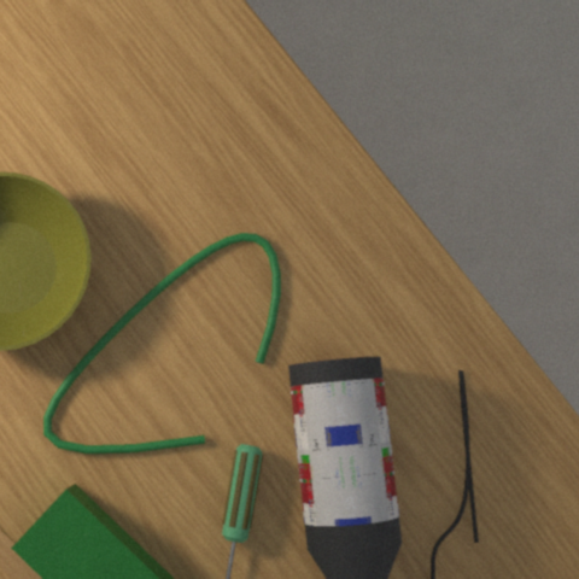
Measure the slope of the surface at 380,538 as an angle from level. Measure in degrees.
26
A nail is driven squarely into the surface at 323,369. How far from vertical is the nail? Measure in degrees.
21
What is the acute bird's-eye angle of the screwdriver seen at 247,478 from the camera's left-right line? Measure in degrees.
81
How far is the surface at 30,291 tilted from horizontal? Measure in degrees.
1
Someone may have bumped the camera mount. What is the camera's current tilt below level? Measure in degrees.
81
